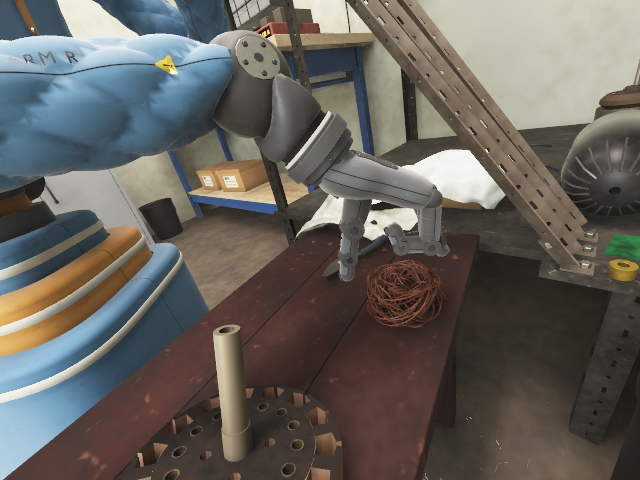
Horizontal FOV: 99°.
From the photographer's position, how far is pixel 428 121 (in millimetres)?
1305

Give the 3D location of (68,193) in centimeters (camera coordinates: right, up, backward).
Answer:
(-143.1, 26.5, -154.6)

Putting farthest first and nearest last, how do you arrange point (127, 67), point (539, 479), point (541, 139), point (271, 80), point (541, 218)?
point (541, 139) → point (539, 479) → point (541, 218) → point (271, 80) → point (127, 67)

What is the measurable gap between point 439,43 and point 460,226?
0.309 metres

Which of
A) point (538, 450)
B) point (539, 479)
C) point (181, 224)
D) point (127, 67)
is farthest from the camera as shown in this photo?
point (181, 224)

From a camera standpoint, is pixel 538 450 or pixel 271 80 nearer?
pixel 271 80

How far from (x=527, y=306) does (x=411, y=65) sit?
0.804 metres

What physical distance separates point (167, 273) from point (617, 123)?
798 mm

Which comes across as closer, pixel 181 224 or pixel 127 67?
pixel 127 67

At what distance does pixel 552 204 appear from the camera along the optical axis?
0.389 meters

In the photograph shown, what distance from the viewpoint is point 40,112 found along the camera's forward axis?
0.429 feet

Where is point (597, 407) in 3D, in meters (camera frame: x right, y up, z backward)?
(0.478, -0.289, -0.468)

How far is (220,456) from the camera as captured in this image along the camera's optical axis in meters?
0.181

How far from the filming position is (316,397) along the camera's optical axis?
10.11 inches

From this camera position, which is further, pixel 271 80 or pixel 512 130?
pixel 512 130

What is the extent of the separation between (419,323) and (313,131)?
0.772 feet

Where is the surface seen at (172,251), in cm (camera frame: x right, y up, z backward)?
(-29.3, -2.3, -53.9)

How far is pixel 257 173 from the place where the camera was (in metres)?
1.912

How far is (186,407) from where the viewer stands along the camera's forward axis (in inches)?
10.95

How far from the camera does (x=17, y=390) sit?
313 millimetres

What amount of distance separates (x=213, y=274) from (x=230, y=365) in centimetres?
136.0

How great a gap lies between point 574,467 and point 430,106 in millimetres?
1295

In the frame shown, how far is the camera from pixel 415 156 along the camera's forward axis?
106.4cm
